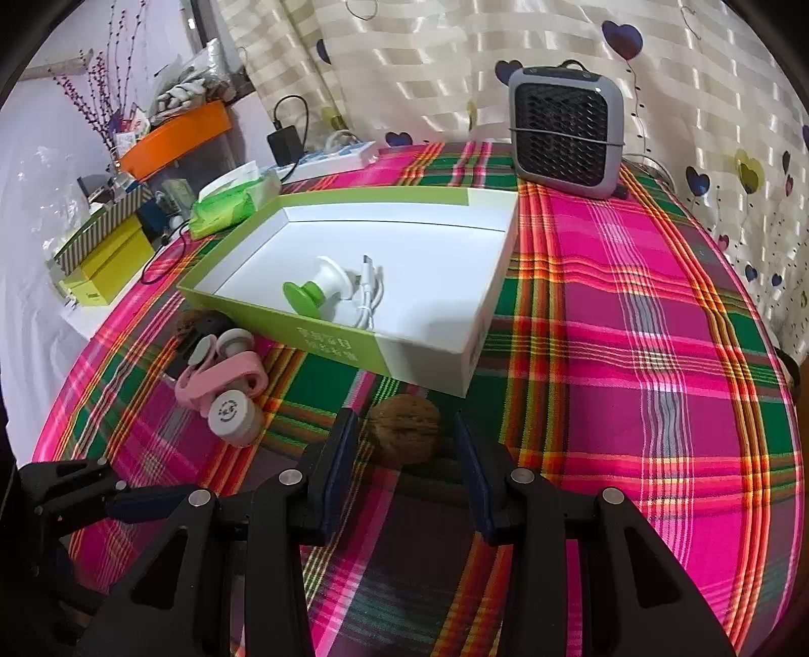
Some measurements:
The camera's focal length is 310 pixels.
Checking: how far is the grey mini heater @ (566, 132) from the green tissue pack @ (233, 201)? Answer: 40.9 centimetres.
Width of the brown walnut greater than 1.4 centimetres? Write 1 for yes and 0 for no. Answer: 1
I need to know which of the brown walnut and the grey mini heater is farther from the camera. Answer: The grey mini heater.
